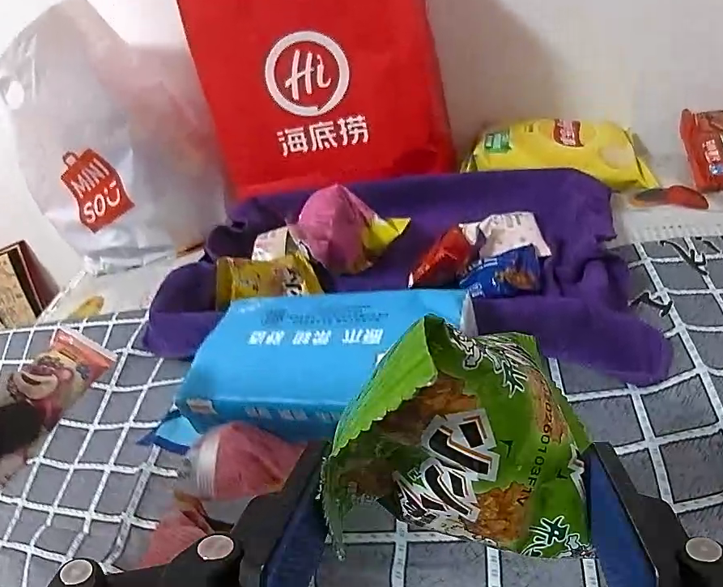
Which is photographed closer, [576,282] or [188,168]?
[576,282]

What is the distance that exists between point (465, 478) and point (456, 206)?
14.79 inches

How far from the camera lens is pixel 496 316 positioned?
0.277 m

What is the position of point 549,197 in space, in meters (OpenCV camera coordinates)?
(0.161, -0.086, 0.409)

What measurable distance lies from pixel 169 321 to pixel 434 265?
20.3cm

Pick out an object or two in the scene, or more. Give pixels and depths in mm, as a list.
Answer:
- purple cloth (533, 202): 416 mm
- green snack packet (463, 445): 99 mm

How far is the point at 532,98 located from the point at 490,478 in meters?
0.507

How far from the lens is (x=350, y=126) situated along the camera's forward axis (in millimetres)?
459

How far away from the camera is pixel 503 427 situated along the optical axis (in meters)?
0.097

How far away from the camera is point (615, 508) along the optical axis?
0.080 metres

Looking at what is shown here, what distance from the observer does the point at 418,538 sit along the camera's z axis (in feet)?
0.701

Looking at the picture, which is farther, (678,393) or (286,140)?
(286,140)

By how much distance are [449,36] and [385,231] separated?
0.259 meters

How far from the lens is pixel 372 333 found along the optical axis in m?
0.251

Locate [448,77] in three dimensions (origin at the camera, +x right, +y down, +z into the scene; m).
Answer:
(0.087, -0.241, 0.512)

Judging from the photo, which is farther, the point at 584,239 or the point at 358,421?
the point at 584,239

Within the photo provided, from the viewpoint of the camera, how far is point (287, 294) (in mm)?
368

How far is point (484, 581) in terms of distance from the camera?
0.611ft
